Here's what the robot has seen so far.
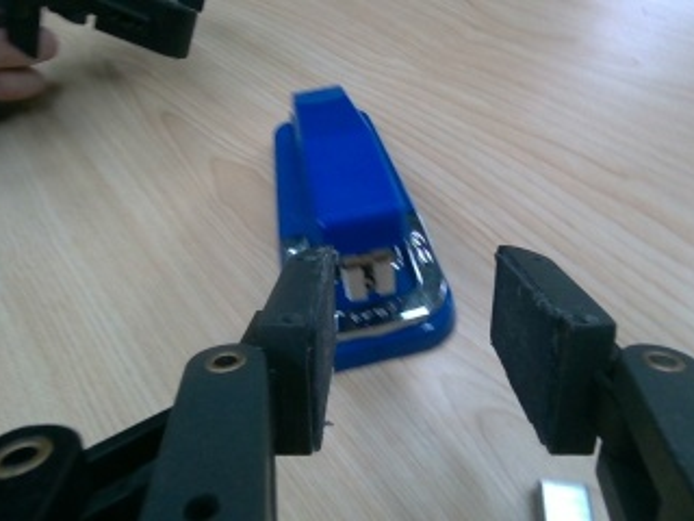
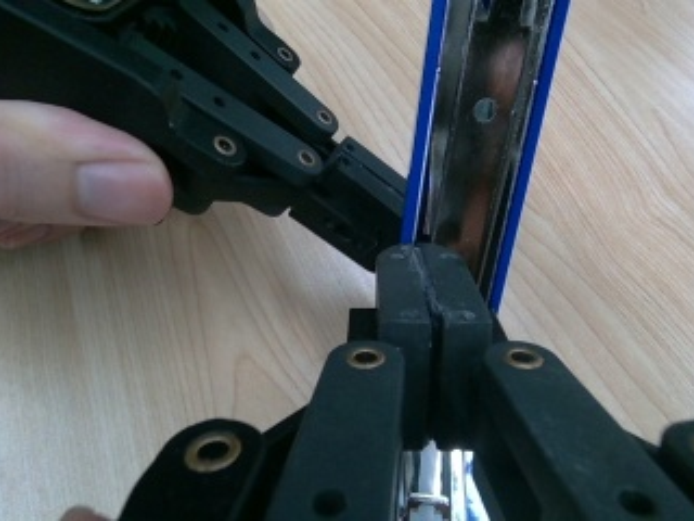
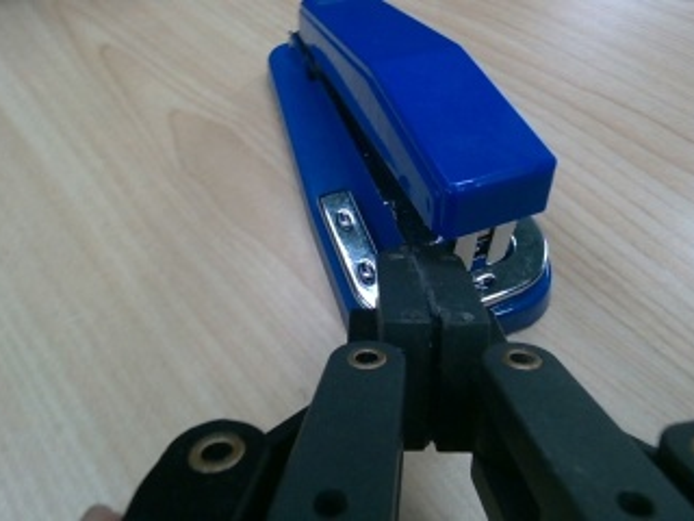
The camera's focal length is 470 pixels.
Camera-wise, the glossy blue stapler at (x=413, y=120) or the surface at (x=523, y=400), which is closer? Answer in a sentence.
The glossy blue stapler at (x=413, y=120) and the surface at (x=523, y=400) differ in depth, and the closer of them is the surface at (x=523, y=400).
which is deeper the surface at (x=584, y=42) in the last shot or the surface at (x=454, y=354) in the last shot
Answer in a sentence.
Between the surface at (x=454, y=354) in the last shot and the surface at (x=584, y=42) in the last shot, the one that lies farther from the camera is the surface at (x=584, y=42) in the last shot.
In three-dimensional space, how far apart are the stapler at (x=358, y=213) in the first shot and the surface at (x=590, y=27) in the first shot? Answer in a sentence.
The segment joining the stapler at (x=358, y=213) in the first shot and the surface at (x=590, y=27) in the first shot has a length of 26.4cm.
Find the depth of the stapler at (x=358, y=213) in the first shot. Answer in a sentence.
The depth of the stapler at (x=358, y=213) in the first shot is 13.1cm.
